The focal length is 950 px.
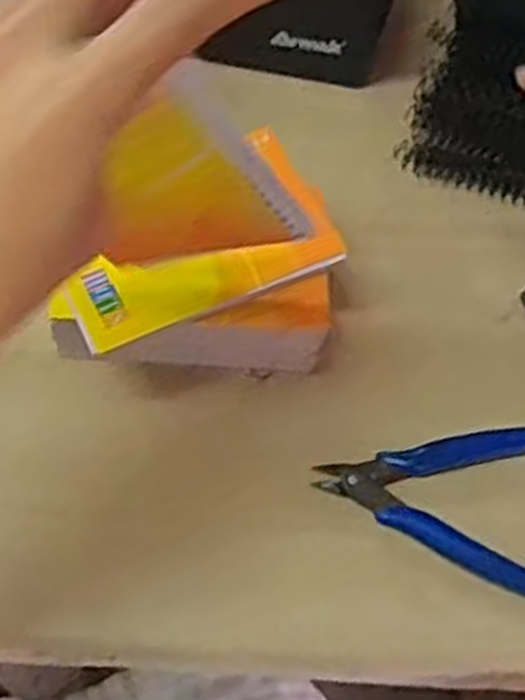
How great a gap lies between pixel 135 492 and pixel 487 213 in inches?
10.06

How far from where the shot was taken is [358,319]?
519 mm

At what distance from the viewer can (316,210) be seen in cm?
46.8

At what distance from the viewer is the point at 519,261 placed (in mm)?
541

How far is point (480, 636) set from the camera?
45.8 cm

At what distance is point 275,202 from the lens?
34.5cm

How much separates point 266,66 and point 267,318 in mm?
191

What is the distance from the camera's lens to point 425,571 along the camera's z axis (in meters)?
0.462

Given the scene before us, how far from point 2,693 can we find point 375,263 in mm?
360

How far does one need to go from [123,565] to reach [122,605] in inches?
0.69

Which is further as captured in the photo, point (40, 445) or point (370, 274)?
point (370, 274)

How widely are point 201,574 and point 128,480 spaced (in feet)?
0.182

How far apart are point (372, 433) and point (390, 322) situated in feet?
0.228

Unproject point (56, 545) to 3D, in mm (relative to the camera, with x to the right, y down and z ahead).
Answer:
(-97, 92, 445)

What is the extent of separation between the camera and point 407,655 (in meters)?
0.458

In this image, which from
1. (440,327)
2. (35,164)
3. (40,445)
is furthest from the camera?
(440,327)

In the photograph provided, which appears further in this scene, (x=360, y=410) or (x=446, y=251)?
(x=446, y=251)

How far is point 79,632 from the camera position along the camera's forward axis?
437mm

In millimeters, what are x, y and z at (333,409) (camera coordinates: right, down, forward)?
(34, 29, 491)

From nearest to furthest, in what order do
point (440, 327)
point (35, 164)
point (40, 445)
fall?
1. point (35, 164)
2. point (40, 445)
3. point (440, 327)

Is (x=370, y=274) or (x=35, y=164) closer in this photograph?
(x=35, y=164)

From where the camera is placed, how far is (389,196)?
1.810 feet

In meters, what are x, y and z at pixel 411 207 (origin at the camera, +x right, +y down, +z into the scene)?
(0.084, -0.082, 0.550)
